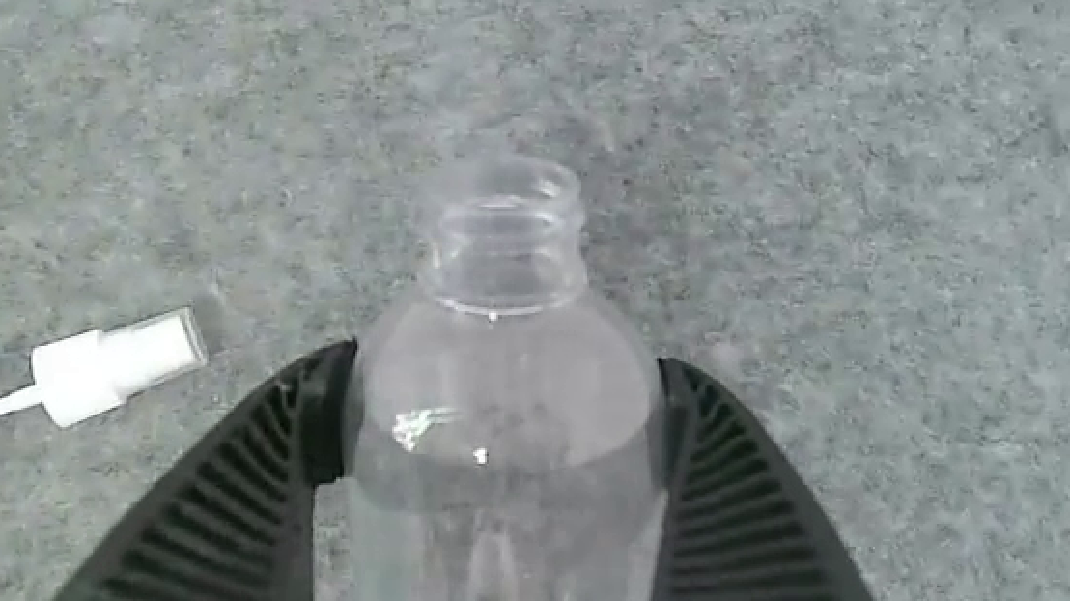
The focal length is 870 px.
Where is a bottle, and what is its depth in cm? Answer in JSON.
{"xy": [505, 406], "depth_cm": 12.3}
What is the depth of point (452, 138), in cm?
28.3
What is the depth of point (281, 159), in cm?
28.0
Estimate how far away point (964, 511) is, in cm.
24.4
